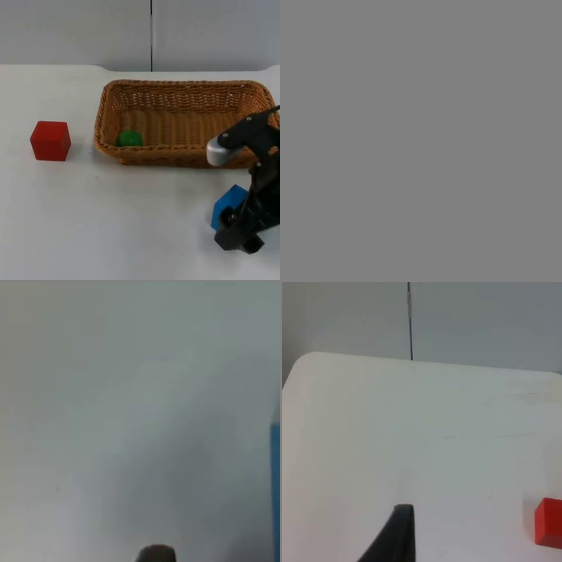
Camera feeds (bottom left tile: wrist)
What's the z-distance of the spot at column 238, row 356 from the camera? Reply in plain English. About 13.5 centimetres from the camera.
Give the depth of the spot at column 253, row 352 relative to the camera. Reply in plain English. It's about 13.5 centimetres away.
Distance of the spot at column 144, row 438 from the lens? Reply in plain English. About 13.8 centimetres.
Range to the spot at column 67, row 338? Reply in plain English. I'd estimate 14.0 centimetres.
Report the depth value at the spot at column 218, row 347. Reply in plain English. Around 13.6 centimetres.
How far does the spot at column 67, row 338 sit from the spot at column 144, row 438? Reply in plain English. My estimate is 2.8 centimetres.
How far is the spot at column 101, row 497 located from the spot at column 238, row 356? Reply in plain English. Around 4.4 centimetres.
